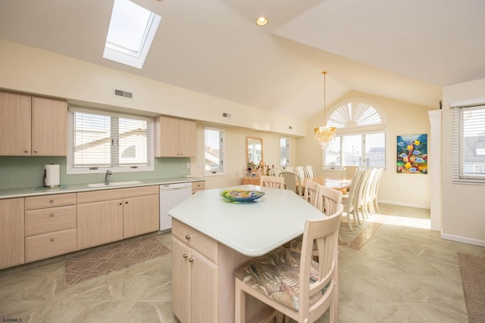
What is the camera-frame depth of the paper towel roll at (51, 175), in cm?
261.1
